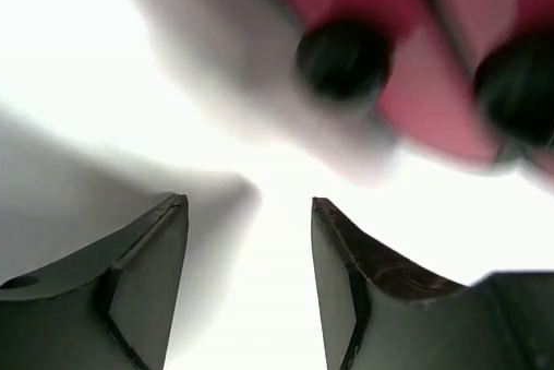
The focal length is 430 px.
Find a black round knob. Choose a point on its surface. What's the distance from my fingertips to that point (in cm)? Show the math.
Where the fingertips would meet: at (246, 206), depth: about 14.9 cm
Black round knob: at (548, 87), depth: about 8.9 cm
Ahead = object depth - fingertip depth = 8.9 - 14.9 = -6.0 cm
Right of the fingertips: about 6.5 cm
Down from the fingertips: about -3.1 cm
Distance = sqrt(ahead^2 + right^2 + down^2) = sqrt((-6.0)^2 + 6.5^2 + (-3.1)^2) = 9.4 cm
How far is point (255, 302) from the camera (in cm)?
19.0
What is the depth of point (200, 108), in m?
0.147
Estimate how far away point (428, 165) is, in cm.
24.8
